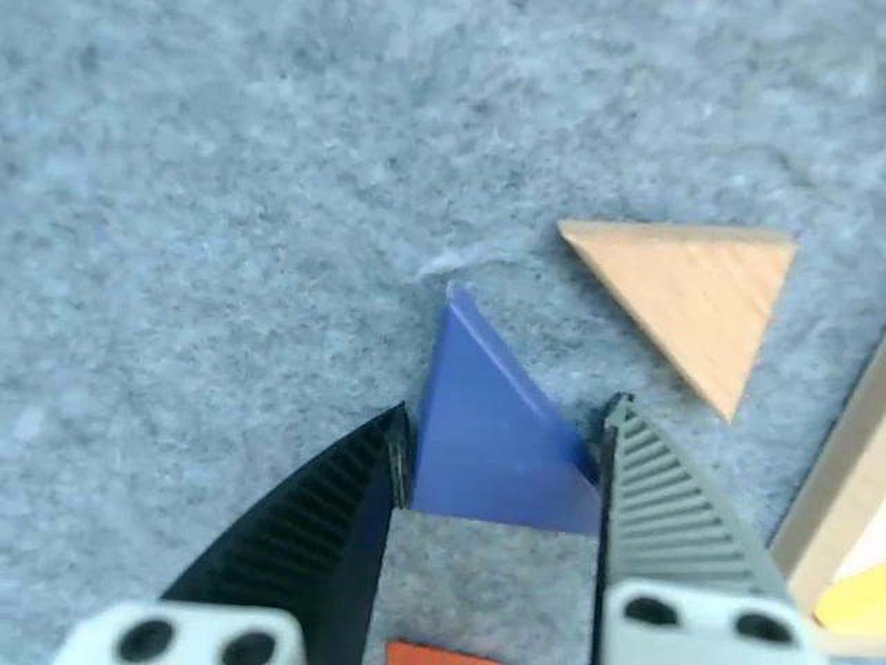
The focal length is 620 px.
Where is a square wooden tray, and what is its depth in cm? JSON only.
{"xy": [831, 485], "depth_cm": 11.9}
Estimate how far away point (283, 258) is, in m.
0.103
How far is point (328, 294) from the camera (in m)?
0.106
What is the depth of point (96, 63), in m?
0.088
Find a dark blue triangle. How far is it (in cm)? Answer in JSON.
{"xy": [492, 449], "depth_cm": 11.4}
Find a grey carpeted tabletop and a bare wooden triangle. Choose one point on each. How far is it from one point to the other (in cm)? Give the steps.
Grey carpeted tabletop: at (209, 208), depth ≈ 9.9 cm
Bare wooden triangle: at (685, 297), depth ≈ 9.7 cm
Gap across the image ≈ 7.6 cm
Depth gap = 9.9 - 9.7 = 0.2 cm
Straight-line distance = √(gap across the image² + depth gap²) = √(7.6² + 0.2²) = 7.6 cm
